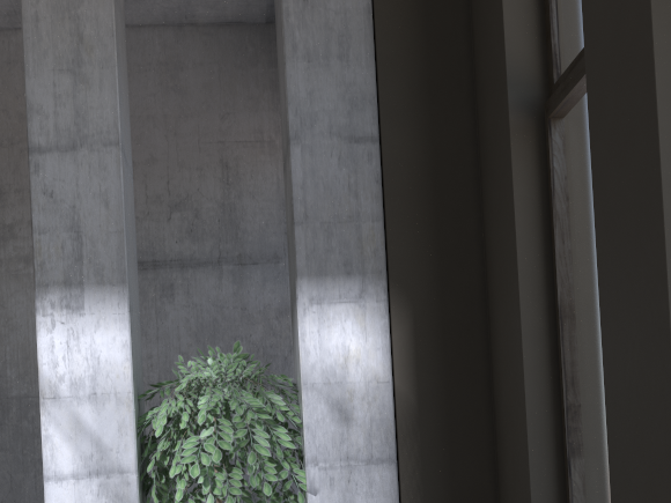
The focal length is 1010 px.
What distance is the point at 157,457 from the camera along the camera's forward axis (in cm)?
442

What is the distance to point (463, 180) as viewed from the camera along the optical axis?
473 centimetres

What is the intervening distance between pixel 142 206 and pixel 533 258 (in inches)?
178

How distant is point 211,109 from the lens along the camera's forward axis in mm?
8271

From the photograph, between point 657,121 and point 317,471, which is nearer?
point 657,121

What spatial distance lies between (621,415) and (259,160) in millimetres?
5514

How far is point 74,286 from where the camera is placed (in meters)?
4.47

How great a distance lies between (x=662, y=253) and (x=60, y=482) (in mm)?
2725

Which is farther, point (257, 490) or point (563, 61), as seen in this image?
point (257, 490)

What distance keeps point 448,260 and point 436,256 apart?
56 mm

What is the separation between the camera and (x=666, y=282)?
274 centimetres

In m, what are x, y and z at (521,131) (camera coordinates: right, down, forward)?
(0.74, -0.47, 4.27)

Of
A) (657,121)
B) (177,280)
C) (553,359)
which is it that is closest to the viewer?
(657,121)

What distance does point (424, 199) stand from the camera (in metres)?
4.69

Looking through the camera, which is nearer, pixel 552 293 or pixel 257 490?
pixel 552 293

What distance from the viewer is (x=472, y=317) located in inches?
181

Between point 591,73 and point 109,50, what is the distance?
2.28 metres

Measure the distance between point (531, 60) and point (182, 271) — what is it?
4.23m

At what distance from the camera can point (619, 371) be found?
305 centimetres

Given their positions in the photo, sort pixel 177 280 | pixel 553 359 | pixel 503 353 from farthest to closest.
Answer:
pixel 177 280, pixel 503 353, pixel 553 359

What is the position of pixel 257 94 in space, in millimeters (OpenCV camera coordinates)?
(-615, -1200, 8330)

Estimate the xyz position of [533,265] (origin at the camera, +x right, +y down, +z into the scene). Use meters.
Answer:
(0.79, 0.06, 4.15)

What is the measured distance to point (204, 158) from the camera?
8.18 metres
